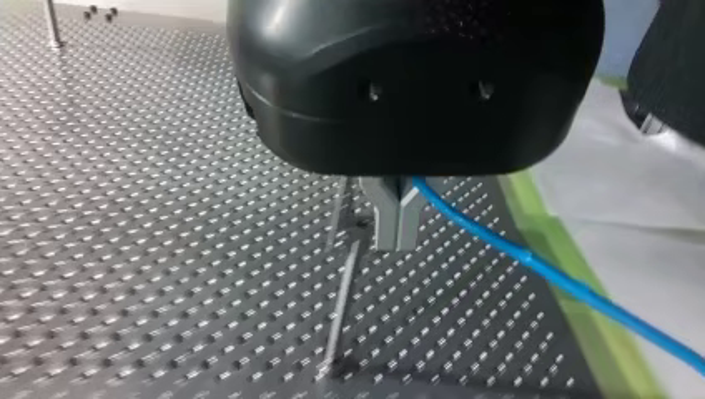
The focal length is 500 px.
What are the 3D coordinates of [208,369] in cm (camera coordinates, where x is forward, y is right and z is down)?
(32.4, -9.6, 9.9)

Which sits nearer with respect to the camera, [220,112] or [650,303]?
[650,303]

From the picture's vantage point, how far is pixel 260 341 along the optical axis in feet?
1.135

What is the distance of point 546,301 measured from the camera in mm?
422

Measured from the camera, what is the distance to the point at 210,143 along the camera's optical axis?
1.743 ft

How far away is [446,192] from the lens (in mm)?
528

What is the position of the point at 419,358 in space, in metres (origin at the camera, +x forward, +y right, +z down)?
(0.356, 0.043, 0.101)

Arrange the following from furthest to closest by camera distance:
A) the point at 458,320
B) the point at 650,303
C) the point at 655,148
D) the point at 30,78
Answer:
the point at 655,148 → the point at 30,78 → the point at 650,303 → the point at 458,320

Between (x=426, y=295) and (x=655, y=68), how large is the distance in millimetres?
671

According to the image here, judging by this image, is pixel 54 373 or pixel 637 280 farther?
pixel 637 280

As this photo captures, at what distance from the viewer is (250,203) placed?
46.5 centimetres

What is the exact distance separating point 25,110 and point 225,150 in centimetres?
21.2

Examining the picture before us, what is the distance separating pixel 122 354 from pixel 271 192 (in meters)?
0.208

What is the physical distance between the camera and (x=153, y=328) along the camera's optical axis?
0.341m

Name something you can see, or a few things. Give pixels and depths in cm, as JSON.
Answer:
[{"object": "upright post", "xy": [338, 306], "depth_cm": 30.2}]

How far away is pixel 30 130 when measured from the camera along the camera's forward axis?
502 millimetres

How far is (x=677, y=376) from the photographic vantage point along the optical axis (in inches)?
15.02
